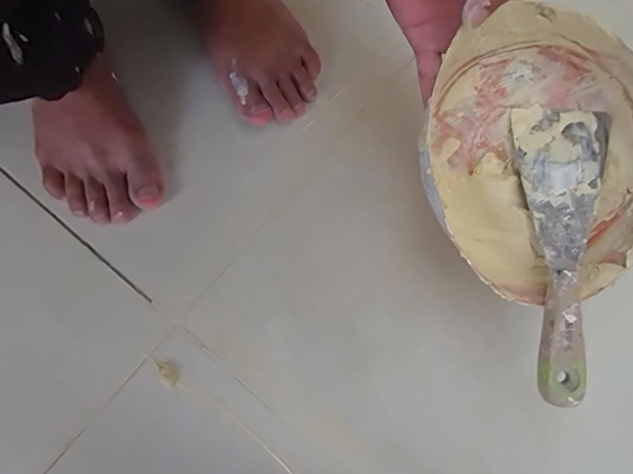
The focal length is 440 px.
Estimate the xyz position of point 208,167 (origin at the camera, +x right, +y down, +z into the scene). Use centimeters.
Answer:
(-10.2, -7.0, 46.1)

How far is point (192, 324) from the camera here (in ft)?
1.401

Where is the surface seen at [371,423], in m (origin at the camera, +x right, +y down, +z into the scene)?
(0.050, 0.162, 0.387)

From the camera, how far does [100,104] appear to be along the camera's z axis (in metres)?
0.441

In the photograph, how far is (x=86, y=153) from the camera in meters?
0.451

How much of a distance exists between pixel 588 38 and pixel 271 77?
292 mm

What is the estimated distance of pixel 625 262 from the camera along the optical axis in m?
0.275

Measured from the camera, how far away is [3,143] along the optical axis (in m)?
0.499

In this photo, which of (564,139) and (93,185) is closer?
(564,139)

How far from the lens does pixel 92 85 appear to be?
0.443 metres

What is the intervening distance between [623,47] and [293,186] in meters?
0.304

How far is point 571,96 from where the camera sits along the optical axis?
29.0 centimetres

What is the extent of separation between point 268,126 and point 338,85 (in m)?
0.086

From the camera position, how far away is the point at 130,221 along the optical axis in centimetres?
45.5

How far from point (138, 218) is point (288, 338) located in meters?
0.182

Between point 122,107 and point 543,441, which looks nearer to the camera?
point 543,441

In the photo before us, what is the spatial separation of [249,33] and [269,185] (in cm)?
15.3

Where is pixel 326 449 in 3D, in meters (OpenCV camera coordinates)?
(0.011, 0.179, 0.383)

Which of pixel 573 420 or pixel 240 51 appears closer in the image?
pixel 573 420

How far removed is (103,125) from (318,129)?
0.195 m

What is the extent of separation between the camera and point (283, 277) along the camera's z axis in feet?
1.442

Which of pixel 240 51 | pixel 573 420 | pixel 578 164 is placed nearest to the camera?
pixel 578 164

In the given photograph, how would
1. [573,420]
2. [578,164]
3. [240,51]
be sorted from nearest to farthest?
[578,164] → [573,420] → [240,51]
